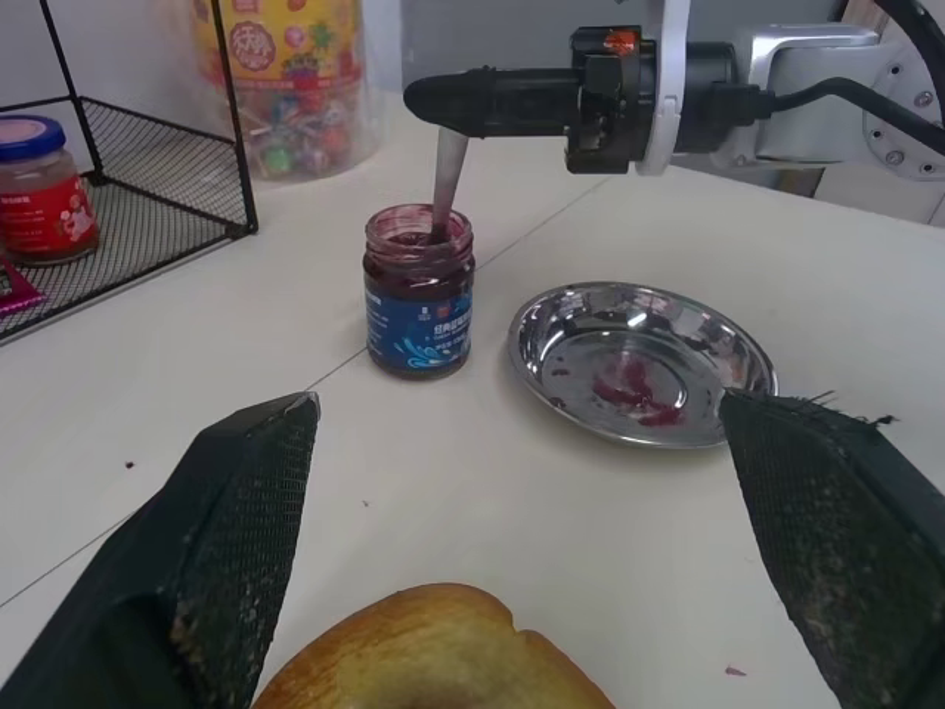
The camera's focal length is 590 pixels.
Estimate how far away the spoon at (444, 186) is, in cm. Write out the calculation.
Real span ≈ 5.0 cm
Endpoints: (437, 232), (454, 131)
Apparent span = sqrt((454 - 437)^2 + (232 - 131)^2) = 102 px
Distance from the camera = focal length * real span / apparent span = 590 * 5.0 / 102 = 28.9 cm
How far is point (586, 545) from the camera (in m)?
0.246
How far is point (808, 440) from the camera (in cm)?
7.6
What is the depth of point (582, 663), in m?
0.207
